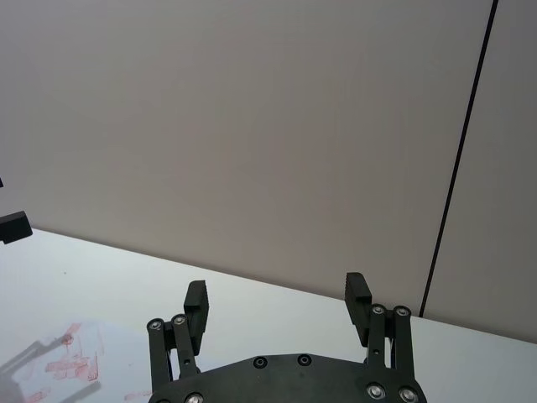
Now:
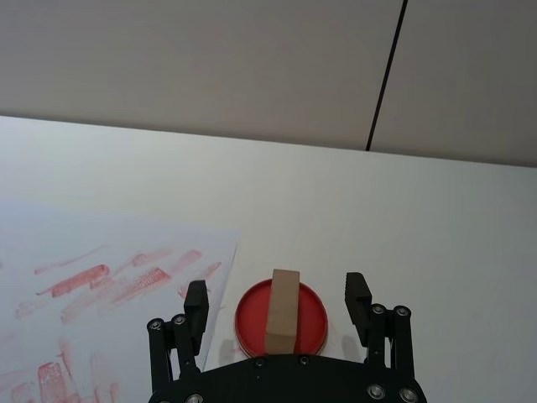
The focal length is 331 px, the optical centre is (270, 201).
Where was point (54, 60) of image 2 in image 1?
[163, 206]
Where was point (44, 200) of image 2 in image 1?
[130, 320]
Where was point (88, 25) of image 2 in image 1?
[195, 186]
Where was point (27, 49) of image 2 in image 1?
[147, 196]
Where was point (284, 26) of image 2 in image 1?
[344, 203]
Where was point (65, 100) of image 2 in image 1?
[161, 234]
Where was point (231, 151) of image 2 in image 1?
[289, 298]
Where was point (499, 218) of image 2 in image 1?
out of view
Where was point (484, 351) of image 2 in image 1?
out of view
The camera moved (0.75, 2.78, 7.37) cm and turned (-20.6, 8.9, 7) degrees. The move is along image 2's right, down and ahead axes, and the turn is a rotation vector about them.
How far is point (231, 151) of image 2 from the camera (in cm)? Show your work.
In image 1: (289, 298)
Lens distortion: small
Without the rotation = (289, 298) rotated by (20.6, -8.9, -7) degrees = (241, 177)
Disparity in y = 177 - 151 = 26 px
Pixels from centre = 177 - 201 = -24 px
Depth = (focal length * move down - pixels from centre * move ahead) / disparity = (331 * 2.78 - (-24) * 7.37) / 26 = (920.18 - (-176.88)) / 26 = 1097.06 / 26 = 42.2 cm
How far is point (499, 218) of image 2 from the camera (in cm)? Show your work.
In image 1: out of view, so can't triangulate
Depth by eye ~ 34.9 cm
